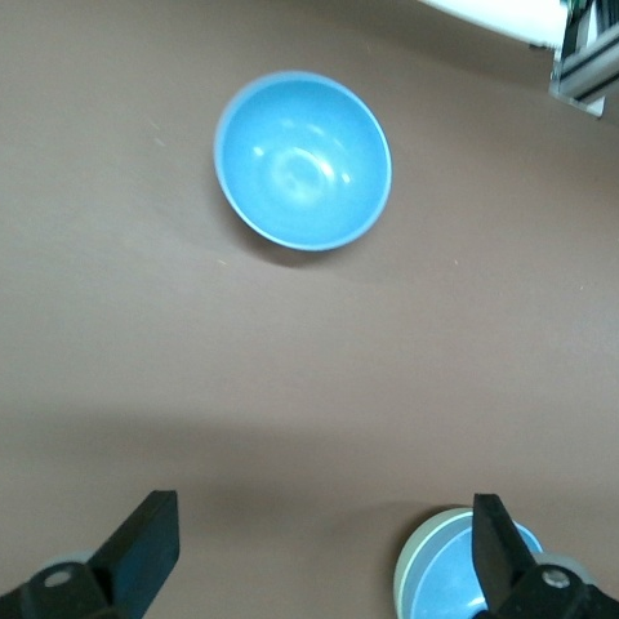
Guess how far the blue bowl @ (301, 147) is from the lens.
approx. 414 millimetres
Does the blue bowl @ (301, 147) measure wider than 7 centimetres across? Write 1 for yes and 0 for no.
1
